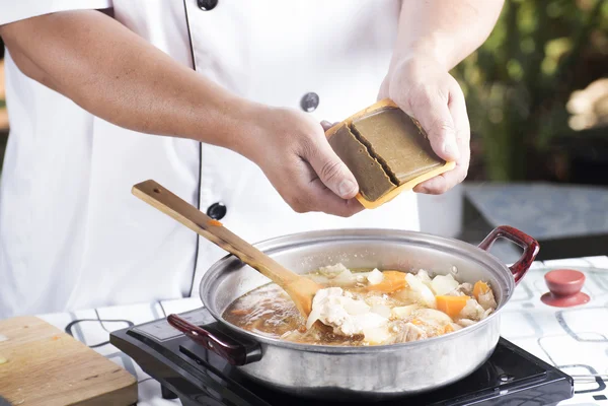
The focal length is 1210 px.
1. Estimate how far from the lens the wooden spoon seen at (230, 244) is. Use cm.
Depth: 120.0 cm.
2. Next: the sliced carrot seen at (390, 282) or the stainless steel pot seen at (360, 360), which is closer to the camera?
The stainless steel pot is the nearer one.
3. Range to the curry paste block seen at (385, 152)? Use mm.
The camera is 1254 mm from the curry paste block seen at (385, 152).
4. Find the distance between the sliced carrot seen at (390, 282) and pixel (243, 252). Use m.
Just about 0.158 m.
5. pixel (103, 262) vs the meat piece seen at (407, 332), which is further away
Pixel (103, 262), I'd say.
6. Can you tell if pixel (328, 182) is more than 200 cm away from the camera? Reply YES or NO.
NO
